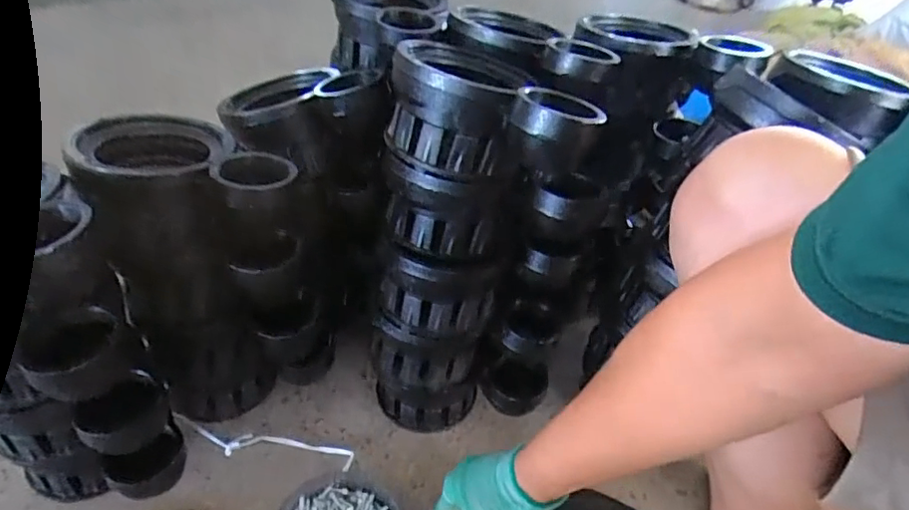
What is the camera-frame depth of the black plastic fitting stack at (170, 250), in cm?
64.9
